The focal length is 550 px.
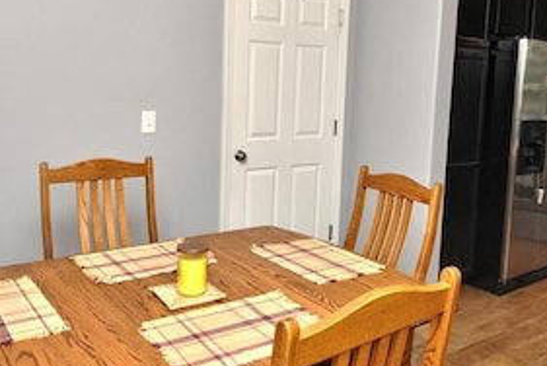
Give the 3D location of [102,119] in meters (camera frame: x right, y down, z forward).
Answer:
(-0.85, -0.33, 2.81)

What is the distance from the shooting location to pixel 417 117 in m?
3.23

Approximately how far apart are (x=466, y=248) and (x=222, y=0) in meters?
2.27

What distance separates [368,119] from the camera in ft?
11.7

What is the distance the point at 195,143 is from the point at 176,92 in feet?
1.00

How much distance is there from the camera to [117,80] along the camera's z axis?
2.82 meters

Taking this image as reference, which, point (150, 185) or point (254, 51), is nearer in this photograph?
point (150, 185)

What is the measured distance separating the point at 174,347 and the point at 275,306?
326 millimetres

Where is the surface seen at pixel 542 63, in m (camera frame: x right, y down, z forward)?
(1.84, -0.82, 3.59)

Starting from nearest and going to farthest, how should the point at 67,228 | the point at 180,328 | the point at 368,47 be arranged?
the point at 180,328 → the point at 67,228 → the point at 368,47

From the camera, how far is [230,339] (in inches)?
54.6

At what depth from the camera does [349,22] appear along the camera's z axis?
3527 mm

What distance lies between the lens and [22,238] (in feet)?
8.93

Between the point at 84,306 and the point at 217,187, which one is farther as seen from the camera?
the point at 217,187

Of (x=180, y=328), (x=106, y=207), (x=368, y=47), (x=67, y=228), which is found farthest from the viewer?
(x=368, y=47)

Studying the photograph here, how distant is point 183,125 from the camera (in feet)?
10.1

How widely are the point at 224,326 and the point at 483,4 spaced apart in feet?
9.93

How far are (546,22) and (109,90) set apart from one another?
3.50 m

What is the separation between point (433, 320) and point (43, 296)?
3.59ft

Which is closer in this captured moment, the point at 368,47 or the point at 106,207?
the point at 106,207

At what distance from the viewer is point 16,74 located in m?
2.57

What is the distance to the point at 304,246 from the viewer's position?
7.03 ft

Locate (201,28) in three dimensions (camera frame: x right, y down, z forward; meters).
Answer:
(-0.39, -0.86, 3.02)
